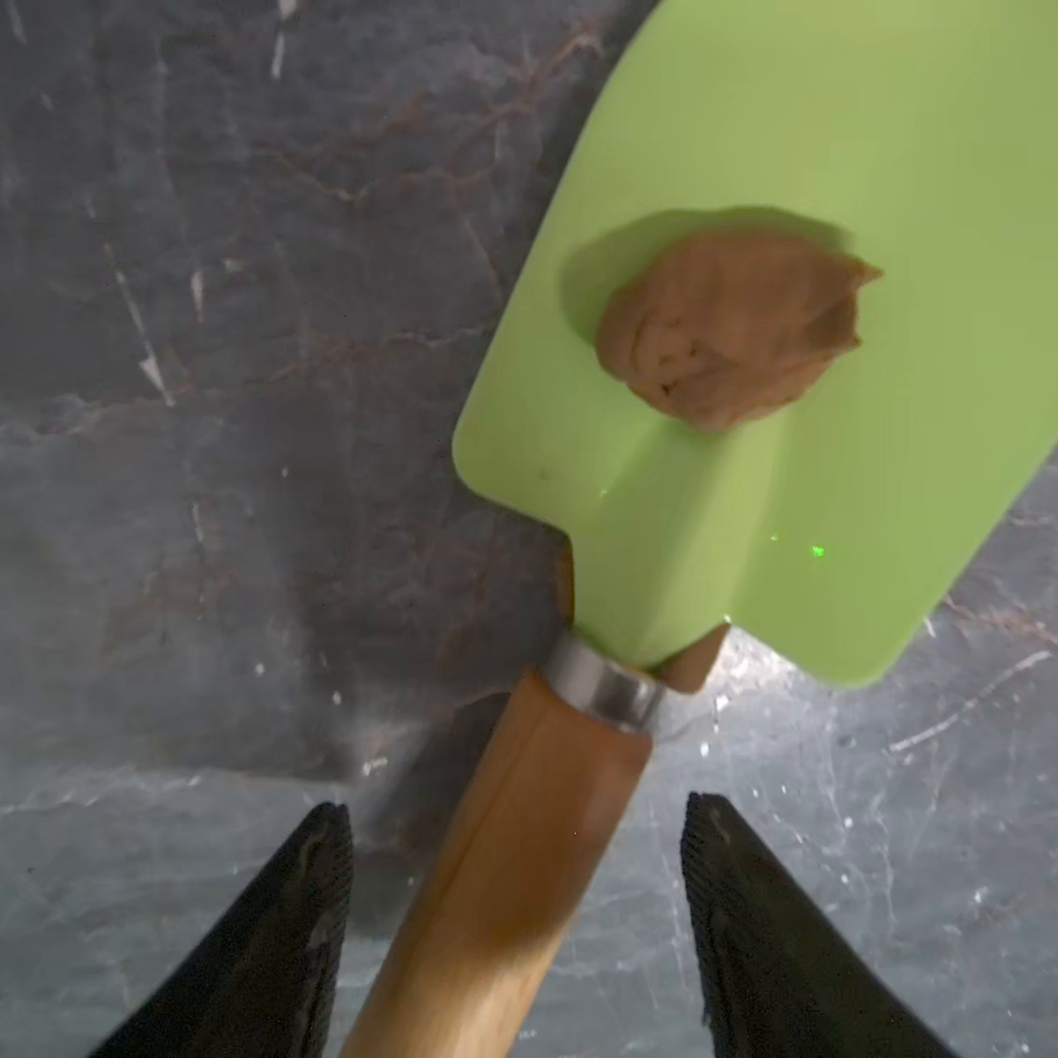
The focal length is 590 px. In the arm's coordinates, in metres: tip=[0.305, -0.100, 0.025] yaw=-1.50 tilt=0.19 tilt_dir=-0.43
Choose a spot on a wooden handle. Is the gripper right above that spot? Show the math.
Wooden handle: at (526, 870)
Spot straight below the gripper: (519, 841)
Error right in the image ≈ 0.000 m
Error up in the image ≈ 0.006 m (measured parallel to the ground, though from here the point appears below the landing spot)
Image right, in the arm's axes = (cos(yaw), sin(yaw)) = (cos(-1.50), sin(-1.50)) = (0.071, -0.997)
Image up, in the arm's axes = (-sin(yaw), cos(yaw)) = (0.997, 0.071)
Move = error right * image right + error up * image up = 0.000 * (0.071, -0.997) + 0.006 * (0.997, 0.071) = (0.006, 0.000) m
Target = tip + move = (0.305, -0.100) + (0.006, 0.000) = (0.311, -0.100) m
Distance to move = sqrt(0.006^2 + 0.000^2) = 0.006 m
Lined up (within 0.02 m)? 0.006 < 0.02, so yes
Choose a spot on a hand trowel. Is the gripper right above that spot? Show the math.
Hand trowel: at (979, 301)
Spot straight below the gripper: (519, 841)
Error right in the image ≈ 0.065 m
Error up in the image ≈ 0.078 m
Image right, in the arm's axes = (cos(yaw), sin(yaw)) = (cos(-1.50), sin(-1.50)) = (0.071, -0.997)
Image up, in the arm's axes = (-sin(yaw), cos(yaw)) = (0.997, 0.071)
Move = error right * image right + error up * image up = 0.065 * (0.071, -0.997) + 0.078 * (0.997, 0.071) = (0.082, -0.059) m
Target = tip + move = (0.305, -0.100) + (0.082, -0.059) = (0.387, -0.159) m
Distance to move = sqrt(0.082^2 + (-0.059)^2) = 0.101 m
Lined up (within 0.02 m)? 0.101 >= 0.02, so no
